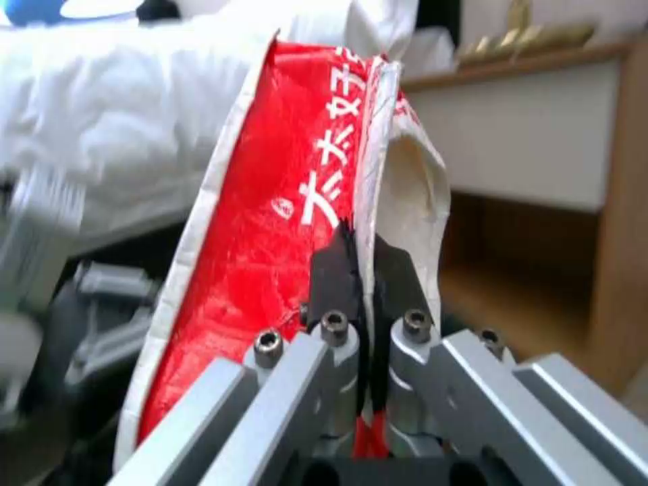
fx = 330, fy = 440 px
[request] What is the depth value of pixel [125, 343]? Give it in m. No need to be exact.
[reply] 0.19 metres
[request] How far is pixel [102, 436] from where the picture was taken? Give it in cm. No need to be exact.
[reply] 19 centimetres
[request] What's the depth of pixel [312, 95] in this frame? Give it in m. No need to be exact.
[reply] 0.16 metres
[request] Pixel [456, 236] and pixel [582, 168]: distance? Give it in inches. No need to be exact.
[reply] 17 inches
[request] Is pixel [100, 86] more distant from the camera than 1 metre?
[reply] no
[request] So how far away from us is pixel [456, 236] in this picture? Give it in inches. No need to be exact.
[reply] 34 inches
